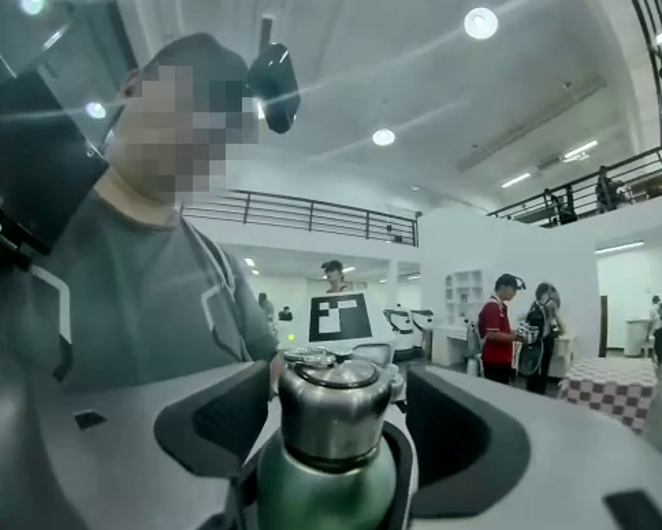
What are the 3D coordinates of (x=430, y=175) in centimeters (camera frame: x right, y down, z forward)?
(328.5, -296.7, 614.7)

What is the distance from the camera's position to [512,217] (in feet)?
14.214

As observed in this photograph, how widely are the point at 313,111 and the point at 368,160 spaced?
220.8cm

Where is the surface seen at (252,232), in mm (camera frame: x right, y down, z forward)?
(-1845, -765, 4663)

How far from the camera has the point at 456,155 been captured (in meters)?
5.179

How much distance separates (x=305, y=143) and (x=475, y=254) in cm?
492.7

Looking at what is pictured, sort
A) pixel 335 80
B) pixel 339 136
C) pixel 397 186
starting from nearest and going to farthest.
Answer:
pixel 335 80 < pixel 339 136 < pixel 397 186

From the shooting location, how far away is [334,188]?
575.5 cm

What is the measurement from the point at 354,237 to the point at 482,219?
292.5cm

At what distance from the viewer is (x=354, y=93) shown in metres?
3.671

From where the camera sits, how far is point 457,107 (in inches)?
142.77

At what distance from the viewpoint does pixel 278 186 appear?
205.03 inches

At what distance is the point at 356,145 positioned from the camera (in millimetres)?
5157

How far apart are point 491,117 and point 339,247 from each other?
16.821 feet

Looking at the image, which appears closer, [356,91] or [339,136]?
[356,91]

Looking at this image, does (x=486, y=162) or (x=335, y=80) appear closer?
(x=335, y=80)

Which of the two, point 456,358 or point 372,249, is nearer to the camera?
point 456,358

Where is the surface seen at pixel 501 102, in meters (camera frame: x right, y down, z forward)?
(3.879, -3.756, 3.141)

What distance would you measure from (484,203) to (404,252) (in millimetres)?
4825

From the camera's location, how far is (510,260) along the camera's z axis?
2.940 m

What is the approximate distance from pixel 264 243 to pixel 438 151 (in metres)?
5.407

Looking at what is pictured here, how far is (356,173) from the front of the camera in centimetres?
604.7

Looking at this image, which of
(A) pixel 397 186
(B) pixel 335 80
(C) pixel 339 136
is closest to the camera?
(B) pixel 335 80
